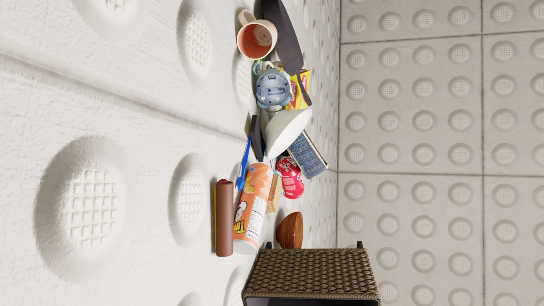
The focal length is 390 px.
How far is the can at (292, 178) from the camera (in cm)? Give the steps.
Opposite edges: (284, 157), (296, 198)
Actual size across the line of sight ≈ 13.9 cm
Size in pixels = √((296 − 284)² + (198 − 157)²) = 43 px
Depth = focal length × actual size ÷ size in pixels = 390 × 13.9 ÷ 43 = 126.1 cm
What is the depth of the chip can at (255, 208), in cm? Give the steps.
Opposite edges: (261, 162), (242, 253)
Actual size across the line of sight ≈ 21.4 cm
Size in pixels = √((261 − 242)² + (253 − 162)²) = 93 px
Depth = focal length × actual size ÷ size in pixels = 390 × 21.4 ÷ 93 = 89.7 cm
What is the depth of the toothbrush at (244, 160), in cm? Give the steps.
Opposite edges: (251, 138), (238, 190)
Actual size across the line of sight ≈ 12.8 cm
Size in pixels = √((251 − 238)² + (190 − 138)²) = 54 px
Depth = focal length × actual size ÷ size in pixels = 390 × 12.8 ÷ 54 = 92.4 cm
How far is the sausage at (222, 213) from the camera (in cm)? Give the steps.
Opposite edges: (224, 178), (223, 257)
Actual size across the line of sight ≈ 15.3 cm
Size in pixels = √((224 − 223)² + (257 − 178)²) = 79 px
Depth = focal length × actual size ÷ size in pixels = 390 × 15.3 ÷ 79 = 75.5 cm
